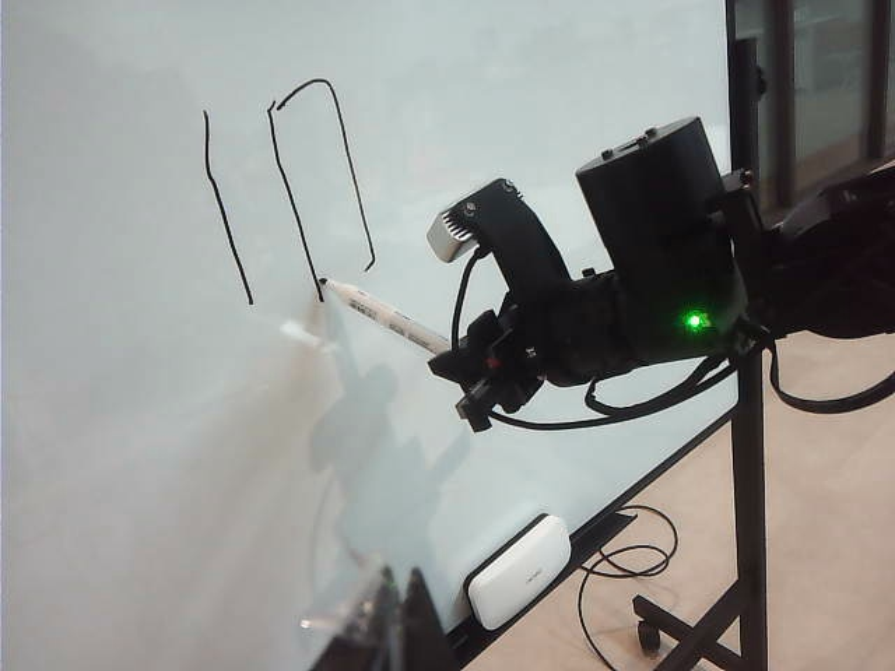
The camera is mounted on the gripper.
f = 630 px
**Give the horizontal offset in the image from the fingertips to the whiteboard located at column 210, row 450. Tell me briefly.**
From here, 6.7 inches to the left.

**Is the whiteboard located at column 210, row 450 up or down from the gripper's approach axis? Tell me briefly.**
It's down in the gripper's frame.

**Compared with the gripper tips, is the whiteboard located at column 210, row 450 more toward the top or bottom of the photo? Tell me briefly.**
The whiteboard located at column 210, row 450 is closer to the top edge than the gripper tips.

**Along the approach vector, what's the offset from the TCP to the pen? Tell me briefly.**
14.8 inches more.

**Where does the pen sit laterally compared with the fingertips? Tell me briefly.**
3.0 inches to the left, roughly.

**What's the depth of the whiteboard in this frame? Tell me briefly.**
The camera is 17.7 inches from the whiteboard.

